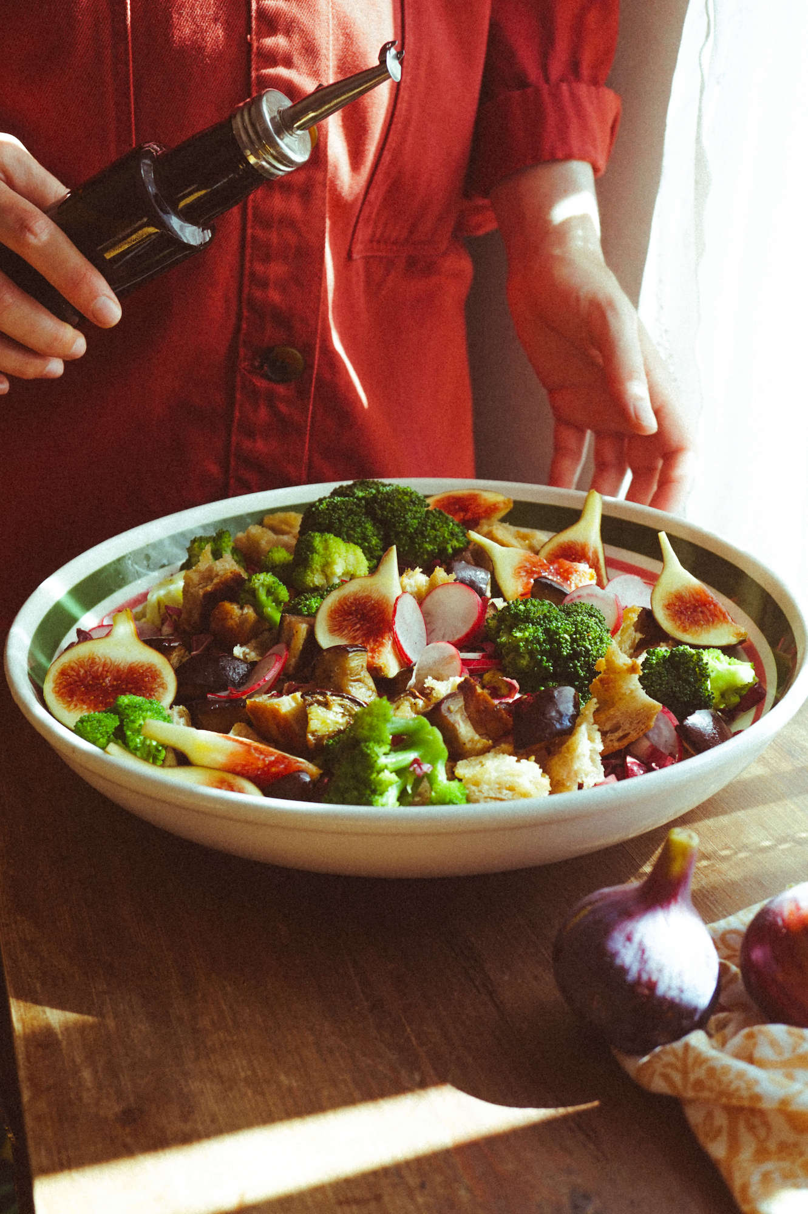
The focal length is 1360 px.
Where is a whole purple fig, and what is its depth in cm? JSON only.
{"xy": [641, 955], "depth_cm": 38.8}
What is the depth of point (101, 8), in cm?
59.7
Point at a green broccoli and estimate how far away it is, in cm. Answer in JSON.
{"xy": [388, 522], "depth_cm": 60.6}
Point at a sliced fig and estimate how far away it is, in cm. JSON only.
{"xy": [228, 752], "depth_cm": 46.3}
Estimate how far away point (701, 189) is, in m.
0.788
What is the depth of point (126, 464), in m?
0.693
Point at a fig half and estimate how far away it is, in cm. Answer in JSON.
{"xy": [365, 615], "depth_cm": 54.2}
